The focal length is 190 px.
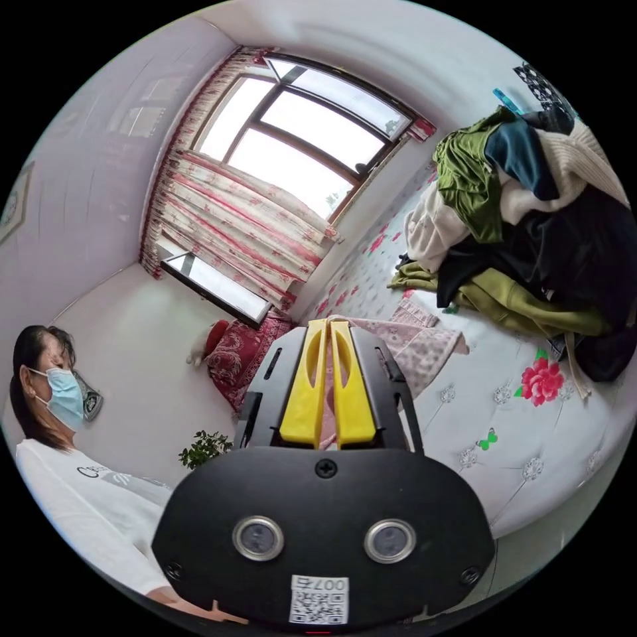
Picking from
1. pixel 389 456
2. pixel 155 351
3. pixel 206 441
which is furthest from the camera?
pixel 155 351

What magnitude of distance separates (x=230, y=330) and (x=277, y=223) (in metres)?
1.137

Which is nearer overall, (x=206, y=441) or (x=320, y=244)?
(x=206, y=441)

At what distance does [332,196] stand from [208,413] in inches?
96.97

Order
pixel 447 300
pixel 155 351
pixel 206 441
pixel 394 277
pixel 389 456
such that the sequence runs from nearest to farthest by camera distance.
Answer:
1. pixel 389 456
2. pixel 447 300
3. pixel 394 277
4. pixel 206 441
5. pixel 155 351

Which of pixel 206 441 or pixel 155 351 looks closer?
pixel 206 441

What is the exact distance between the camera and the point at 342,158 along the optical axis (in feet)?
4.751

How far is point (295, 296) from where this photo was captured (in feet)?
6.616

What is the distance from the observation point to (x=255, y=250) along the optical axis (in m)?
1.766

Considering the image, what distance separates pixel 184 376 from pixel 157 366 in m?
0.295

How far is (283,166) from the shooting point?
146.9 centimetres

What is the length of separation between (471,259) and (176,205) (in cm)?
262.6

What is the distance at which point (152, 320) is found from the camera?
1593mm

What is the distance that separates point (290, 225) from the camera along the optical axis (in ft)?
5.260

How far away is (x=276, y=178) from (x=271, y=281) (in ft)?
3.594

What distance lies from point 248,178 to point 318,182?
69.0 cm

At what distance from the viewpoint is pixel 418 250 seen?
1.492 ft

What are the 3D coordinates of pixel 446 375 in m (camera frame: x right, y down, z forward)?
(0.269, 0.108, 0.327)

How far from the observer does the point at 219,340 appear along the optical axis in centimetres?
169.3

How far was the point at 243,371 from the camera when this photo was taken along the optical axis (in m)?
1.549

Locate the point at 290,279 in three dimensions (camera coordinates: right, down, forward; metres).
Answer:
(-0.275, -0.448, 1.852)

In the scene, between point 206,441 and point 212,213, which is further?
point 212,213

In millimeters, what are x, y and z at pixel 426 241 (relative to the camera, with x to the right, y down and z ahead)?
(284, -215, 411)
